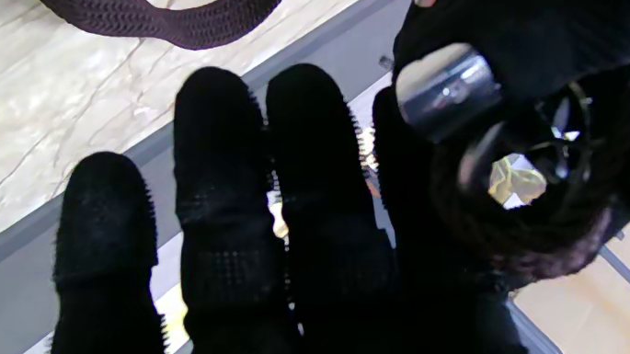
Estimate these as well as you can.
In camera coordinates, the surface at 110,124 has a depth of 0.38 m.
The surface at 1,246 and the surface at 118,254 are 0.35 m apart.
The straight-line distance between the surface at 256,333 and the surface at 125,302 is 0.03 m.
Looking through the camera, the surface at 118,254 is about 0.10 m away.
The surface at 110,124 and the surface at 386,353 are 0.33 m apart.
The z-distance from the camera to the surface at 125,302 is 0.10 m.
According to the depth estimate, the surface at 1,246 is 0.39 m from the camera.
